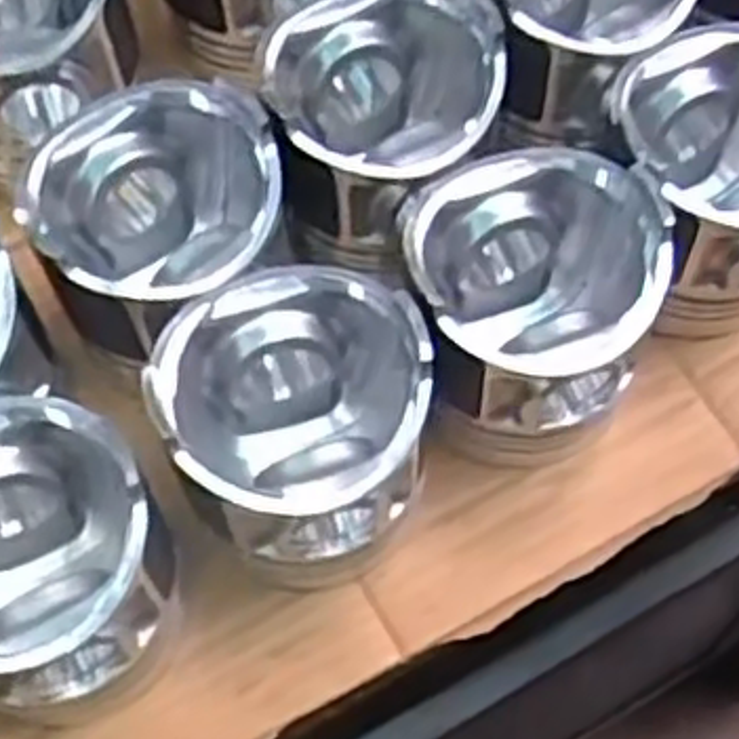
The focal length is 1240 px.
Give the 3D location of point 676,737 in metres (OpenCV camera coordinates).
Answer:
(0.286, 0.342, 1.117)

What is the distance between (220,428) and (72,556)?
6.5 centimetres

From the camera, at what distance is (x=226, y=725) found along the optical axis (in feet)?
1.316

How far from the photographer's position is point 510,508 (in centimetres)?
43.6

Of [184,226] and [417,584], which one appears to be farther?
[184,226]

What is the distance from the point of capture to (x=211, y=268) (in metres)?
0.402

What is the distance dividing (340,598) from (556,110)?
7.67 inches

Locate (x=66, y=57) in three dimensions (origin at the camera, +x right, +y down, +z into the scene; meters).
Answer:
(-0.104, -0.106, 0.448)

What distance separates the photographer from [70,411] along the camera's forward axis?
14.60 inches

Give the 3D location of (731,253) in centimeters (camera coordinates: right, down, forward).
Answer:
(12.2, -3.9, 41.7)

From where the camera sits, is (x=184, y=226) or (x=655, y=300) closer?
(x=655, y=300)

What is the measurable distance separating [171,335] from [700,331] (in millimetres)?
201

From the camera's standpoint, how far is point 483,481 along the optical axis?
0.440 m

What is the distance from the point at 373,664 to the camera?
1.341 feet

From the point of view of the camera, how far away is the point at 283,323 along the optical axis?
39.2 centimetres

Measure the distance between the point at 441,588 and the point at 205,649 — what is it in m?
0.082

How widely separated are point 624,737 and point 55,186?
0.862 m

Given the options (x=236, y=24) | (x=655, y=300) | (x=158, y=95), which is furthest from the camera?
(x=236, y=24)

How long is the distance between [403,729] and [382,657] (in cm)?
11.7

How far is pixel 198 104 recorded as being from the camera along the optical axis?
16.81 inches

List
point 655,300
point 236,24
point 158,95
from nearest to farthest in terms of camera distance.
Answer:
point 655,300 → point 158,95 → point 236,24

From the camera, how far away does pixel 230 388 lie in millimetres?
412
